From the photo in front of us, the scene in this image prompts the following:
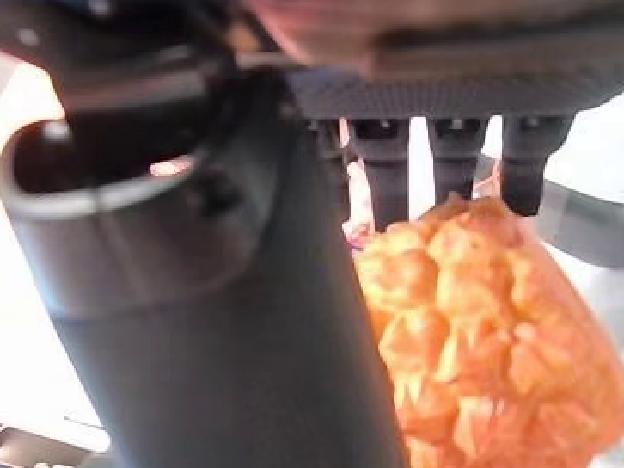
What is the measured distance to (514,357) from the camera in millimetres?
96

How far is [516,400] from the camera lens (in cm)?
9.6

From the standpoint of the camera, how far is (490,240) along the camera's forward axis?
10.9 centimetres

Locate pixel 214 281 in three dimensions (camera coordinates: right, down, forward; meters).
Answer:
(-0.009, 0.004, 0.049)

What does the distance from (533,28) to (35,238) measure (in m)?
0.05

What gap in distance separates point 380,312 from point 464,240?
2.5 centimetres

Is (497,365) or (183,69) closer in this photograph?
(183,69)

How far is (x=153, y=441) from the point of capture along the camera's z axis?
57 mm

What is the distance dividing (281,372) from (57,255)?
23 millimetres

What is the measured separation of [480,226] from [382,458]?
0.06m

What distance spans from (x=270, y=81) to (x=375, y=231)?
0.264ft

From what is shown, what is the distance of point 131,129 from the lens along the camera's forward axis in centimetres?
5.2

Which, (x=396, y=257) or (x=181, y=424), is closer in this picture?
(x=181, y=424)

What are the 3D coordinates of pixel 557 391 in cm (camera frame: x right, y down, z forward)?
(4.9, 3.2, 9.6)

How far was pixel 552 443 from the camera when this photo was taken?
97 millimetres

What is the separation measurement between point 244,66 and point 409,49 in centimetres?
1.7

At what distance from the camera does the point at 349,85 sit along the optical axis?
0.06m

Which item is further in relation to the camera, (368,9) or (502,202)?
(502,202)

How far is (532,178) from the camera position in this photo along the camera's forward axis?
0.12m

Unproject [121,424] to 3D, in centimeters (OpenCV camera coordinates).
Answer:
(-1.9, 2.0, 5.7)

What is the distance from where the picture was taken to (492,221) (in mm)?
113
